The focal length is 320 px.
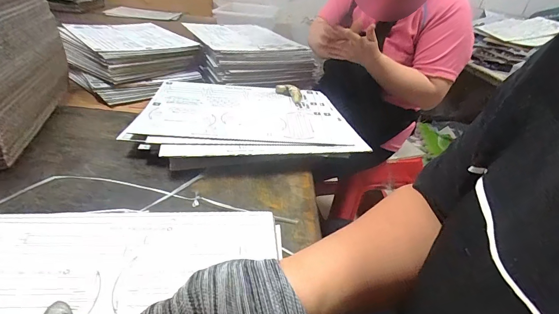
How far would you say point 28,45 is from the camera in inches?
24.59

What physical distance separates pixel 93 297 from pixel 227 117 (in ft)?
1.48

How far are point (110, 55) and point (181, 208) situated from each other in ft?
1.65

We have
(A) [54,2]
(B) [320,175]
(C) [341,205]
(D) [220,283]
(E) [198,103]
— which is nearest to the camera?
(D) [220,283]

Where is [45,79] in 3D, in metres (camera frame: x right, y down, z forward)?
(-0.504, -0.168, 0.699)

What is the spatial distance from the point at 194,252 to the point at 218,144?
0.906 ft

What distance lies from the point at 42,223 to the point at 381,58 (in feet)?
2.60

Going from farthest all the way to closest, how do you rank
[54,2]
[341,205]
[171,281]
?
[54,2], [341,205], [171,281]

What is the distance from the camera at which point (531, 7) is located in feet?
6.50

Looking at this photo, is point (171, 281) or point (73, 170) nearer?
point (171, 281)

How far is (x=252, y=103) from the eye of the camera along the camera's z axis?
756 millimetres

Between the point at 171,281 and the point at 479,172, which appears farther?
the point at 171,281

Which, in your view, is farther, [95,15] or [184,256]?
[95,15]

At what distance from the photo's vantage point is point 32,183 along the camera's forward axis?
514mm

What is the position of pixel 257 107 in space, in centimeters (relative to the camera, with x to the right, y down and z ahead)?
(-5.1, -11.3, 74.0)

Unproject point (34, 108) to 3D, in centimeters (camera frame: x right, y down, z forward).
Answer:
(-47.7, -9.4, 63.2)

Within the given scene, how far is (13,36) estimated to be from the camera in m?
0.57

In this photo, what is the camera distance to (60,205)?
47.6 centimetres

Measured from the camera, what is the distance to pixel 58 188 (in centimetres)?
50.7

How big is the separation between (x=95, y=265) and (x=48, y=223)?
0.283 ft

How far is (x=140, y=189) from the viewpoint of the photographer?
0.53m

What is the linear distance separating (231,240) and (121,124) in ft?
1.62

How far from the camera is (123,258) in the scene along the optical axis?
32.0 cm
